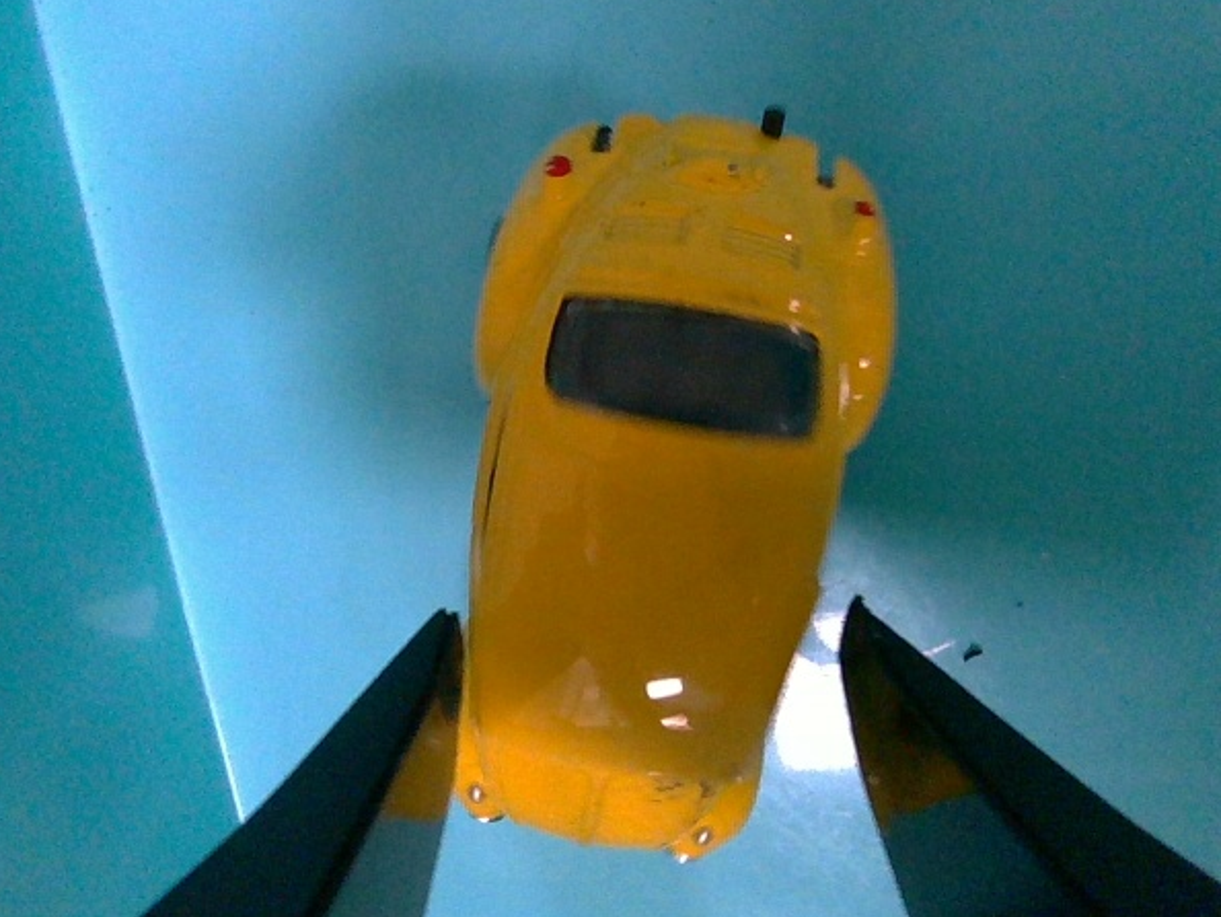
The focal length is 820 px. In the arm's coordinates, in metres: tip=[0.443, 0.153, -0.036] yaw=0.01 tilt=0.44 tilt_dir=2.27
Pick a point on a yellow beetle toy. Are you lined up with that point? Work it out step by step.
Yellow beetle toy: pixel (667, 537)
Where the gripper would land: (634, 616)
Error right in the picture ≈ 0.006 m
Error up in the picture ≈ 0.016 m
Picture right, in the arm's axes = (cos(yaw), sin(yaw)) = (cos(0.01), sin(0.01)) = (1.000, 0.010)
Picture up, in the arm's axes = (-sin(yaw), cos(yaw)) = (-0.010, 1.000)
Move = error right × picture right + error up × picture up = 0.006 × (1.000, 0.010) + 0.016 × (-0.010, 1.000) = (0.006, 0.016) m
New position = tip + move = (0.443, 0.153) + (0.006, 0.016) = (0.449, 0.169) m
Length of the move = √(0.006² + 0.016²) = 0.017 m
Lined up (within 0.02 m)? 0.017 < 0.02, so yes
